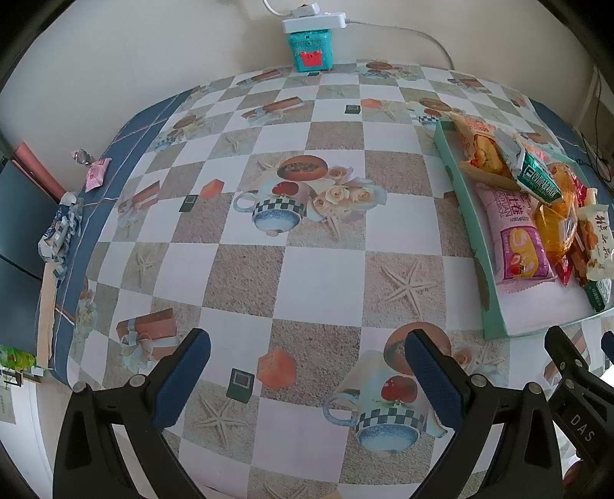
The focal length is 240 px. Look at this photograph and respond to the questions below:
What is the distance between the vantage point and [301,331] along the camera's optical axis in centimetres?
17.0

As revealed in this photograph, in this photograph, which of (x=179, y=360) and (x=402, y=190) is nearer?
(x=179, y=360)

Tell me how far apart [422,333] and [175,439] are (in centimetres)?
21.6

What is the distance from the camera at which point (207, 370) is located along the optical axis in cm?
16.6

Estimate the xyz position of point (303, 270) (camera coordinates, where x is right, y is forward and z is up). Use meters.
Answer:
(-0.002, 0.189, -0.005)

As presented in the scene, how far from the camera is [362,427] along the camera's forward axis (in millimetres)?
133

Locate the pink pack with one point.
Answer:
[514, 238]

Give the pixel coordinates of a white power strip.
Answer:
(314, 23)

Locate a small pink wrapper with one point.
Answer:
(96,175)

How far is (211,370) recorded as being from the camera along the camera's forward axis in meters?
0.166

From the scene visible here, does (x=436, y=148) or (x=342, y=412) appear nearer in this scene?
(x=342, y=412)

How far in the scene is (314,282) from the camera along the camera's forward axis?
0.183 metres

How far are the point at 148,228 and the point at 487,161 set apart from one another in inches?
14.59

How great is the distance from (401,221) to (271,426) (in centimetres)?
19.7

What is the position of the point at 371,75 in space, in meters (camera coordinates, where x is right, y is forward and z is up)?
(0.119, 0.313, 0.341)

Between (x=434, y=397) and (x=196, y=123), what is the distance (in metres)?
0.466

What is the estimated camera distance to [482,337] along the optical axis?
0.141 metres

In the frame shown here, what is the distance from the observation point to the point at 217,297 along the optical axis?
0.192 metres

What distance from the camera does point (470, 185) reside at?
191mm

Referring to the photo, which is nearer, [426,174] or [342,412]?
[342,412]

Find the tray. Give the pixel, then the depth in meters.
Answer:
[483, 256], 0.141 meters
